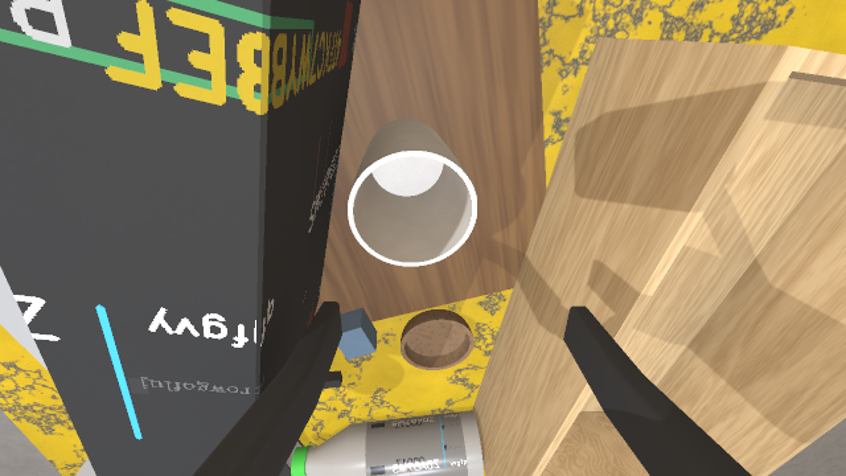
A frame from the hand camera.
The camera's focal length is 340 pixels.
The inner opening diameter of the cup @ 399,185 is 5.3 cm.
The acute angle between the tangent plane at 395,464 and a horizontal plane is 46 deg.
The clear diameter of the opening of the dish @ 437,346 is 5.6 cm.
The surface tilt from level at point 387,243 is 88 deg.
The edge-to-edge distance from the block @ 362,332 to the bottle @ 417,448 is 10.9 cm.
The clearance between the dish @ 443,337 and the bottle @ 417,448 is 7.4 cm.
